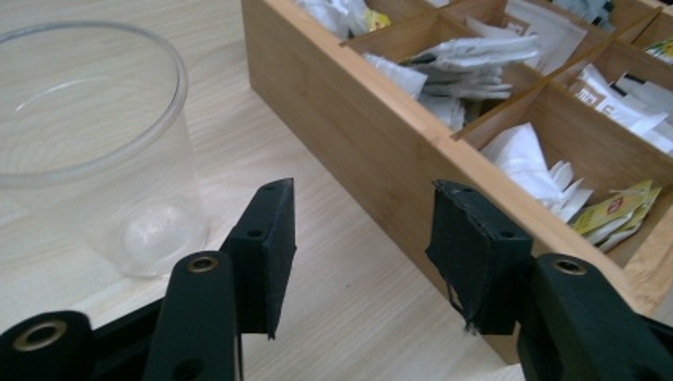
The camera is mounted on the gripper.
Q1. Please compute the straight-line distance between pixel [146, 26] and pixel [567, 178].
a: 32 centimetres b: 16 centimetres c: 8 centimetres
A1. a

Q2. What's the range from the camera to pixel [567, 178]?
a: 4 centimetres b: 17 centimetres c: 8 centimetres d: 2 centimetres
A2. b

Q3. How far from pixel [407, 43] is pixel [218, 45]?
a: 16 centimetres b: 32 centimetres
A3. a

Q4. Of pixel [492, 346] and pixel [146, 26], which lies nearer to the camera?
a: pixel [492, 346] b: pixel [146, 26]
A4. a

Q5. Compute the norm of the vector from pixel [238, 62] to pixel [492, 346].
a: 45 centimetres b: 25 centimetres
A5. b

Q6. distance camera pixel [407, 43]
a: 9 centimetres b: 19 centimetres c: 41 centimetres d: 88 centimetres
A6. b

